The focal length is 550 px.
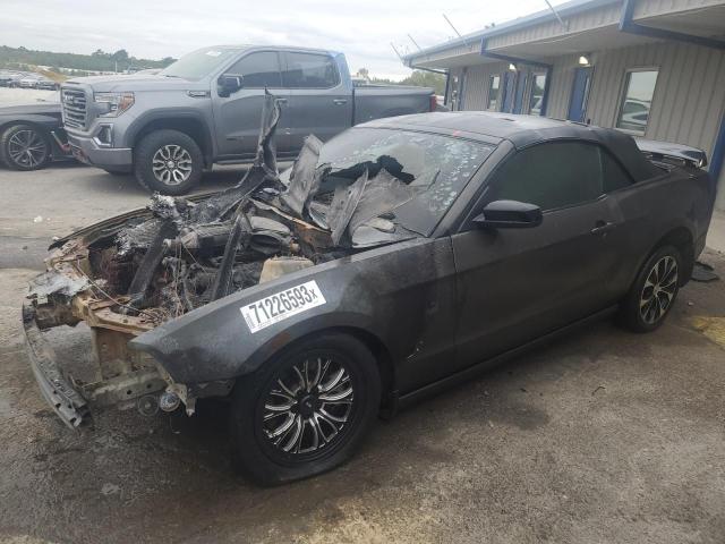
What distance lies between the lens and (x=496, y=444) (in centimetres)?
291

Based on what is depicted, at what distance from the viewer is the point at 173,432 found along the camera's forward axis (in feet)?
9.57

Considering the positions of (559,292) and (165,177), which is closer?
(559,292)

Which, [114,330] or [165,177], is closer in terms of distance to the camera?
[114,330]

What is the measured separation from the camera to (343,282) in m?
2.48

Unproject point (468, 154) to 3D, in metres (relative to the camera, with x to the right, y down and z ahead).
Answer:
(0.61, -0.67, 3.16)

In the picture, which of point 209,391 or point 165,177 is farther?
point 165,177

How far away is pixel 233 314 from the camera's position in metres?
2.27

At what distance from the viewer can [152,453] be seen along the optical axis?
9.05 feet

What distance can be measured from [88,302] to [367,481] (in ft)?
5.15

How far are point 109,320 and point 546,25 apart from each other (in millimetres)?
10095

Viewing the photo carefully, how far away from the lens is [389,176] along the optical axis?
308cm

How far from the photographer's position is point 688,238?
13.8ft

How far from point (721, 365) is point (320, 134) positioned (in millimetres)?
6809

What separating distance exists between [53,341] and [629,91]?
1049cm

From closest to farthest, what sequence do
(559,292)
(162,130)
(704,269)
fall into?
(559,292), (704,269), (162,130)

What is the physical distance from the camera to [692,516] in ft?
8.13

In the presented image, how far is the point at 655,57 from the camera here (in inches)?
369

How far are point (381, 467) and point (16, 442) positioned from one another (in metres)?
1.86

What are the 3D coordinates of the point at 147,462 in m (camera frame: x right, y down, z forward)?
(-1.05, 0.94, 2.69)

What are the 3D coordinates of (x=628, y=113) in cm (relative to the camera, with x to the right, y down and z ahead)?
(504, -300, 1041)

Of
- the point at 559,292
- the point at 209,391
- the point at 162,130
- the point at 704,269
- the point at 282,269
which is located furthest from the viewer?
the point at 162,130

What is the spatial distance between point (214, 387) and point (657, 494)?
6.93ft
